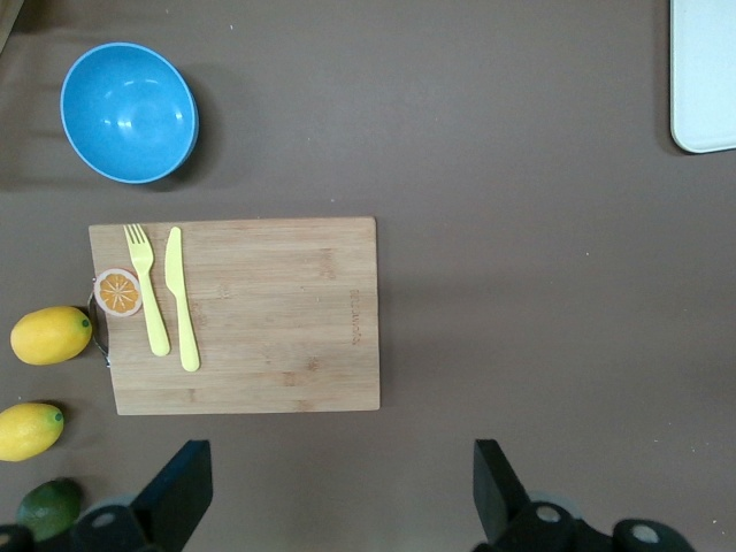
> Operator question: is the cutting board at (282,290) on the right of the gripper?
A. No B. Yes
A
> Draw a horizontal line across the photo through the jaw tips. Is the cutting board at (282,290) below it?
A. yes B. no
B
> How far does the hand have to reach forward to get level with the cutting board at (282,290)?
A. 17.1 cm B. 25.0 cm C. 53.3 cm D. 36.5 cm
D
